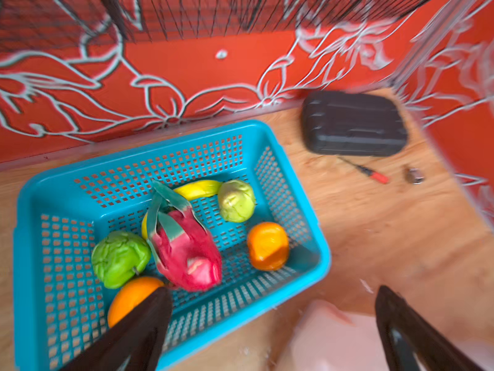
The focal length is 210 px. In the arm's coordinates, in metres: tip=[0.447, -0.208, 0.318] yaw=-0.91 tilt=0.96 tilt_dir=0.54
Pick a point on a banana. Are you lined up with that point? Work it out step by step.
Banana: pixel (198, 189)
Going straight down, the gripper lands at: (239, 297)
Error right in the picture: about -0.084 m
Error up in the picture: about 0.163 m
Picture right, in the arm's axes = (cos(yaw), sin(yaw)) = (cos(-0.91), sin(-0.91)) = (0.614, -0.790)
Picture up, in the arm's axes = (-sin(yaw), cos(yaw)) = (0.790, 0.614)
Move = error right * picture right + error up * picture up = -0.084 * (0.614, -0.790) + 0.163 * (0.790, 0.614) = (0.077, 0.166) m
Goal = tip + move = (0.447, -0.208) + (0.077, 0.166) = (0.524, -0.042) m
Length of the move = sqrt(0.077^2 + 0.166^2) = 0.183 m
Lined up (within 0.02 m)? 0.183 >= 0.02, so no
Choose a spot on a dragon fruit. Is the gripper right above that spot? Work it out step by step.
Dragon fruit: pixel (185, 250)
Going straight down, the gripper lands at: (239, 297)
Error right in the picture: about -0.079 m
Error up in the picture: about 0.054 m
Picture right, in the arm's axes = (cos(yaw), sin(yaw)) = (cos(-0.91), sin(-0.91)) = (0.614, -0.790)
Picture up, in the arm's axes = (-sin(yaw), cos(yaw)) = (0.790, 0.614)
Move = error right * picture right + error up * picture up = -0.079 * (0.614, -0.790) + 0.054 * (0.790, 0.614) = (-0.006, 0.096) m
Goal = tip + move = (0.447, -0.208) + (-0.006, 0.096) = (0.441, -0.112) m
Length of the move = sqrt((-0.006)^2 + 0.096^2) = 0.096 m
Lined up (within 0.02 m)? 0.096 >= 0.02, so no
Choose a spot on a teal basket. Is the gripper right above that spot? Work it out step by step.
Teal basket: pixel (28, 257)
Going straight down, the gripper lands at: (239, 297)
Error right in the picture: about -0.244 m
Error up in the picture: about 0.039 m
Picture right, in the arm's axes = (cos(yaw), sin(yaw)) = (cos(-0.91), sin(-0.91)) = (0.614, -0.790)
Picture up, in the arm's axes = (-sin(yaw), cos(yaw)) = (0.790, 0.614)
Move = error right * picture right + error up * picture up = -0.244 * (0.614, -0.790) + 0.039 * (0.790, 0.614) = (-0.119, 0.217) m
Goal = tip + move = (0.447, -0.208) + (-0.119, 0.217) = (0.328, 0.009) m
Length of the move = sqrt((-0.119)^2 + 0.217^2) = 0.247 m
Lined up (within 0.02 m)? 0.247 >= 0.02, so no
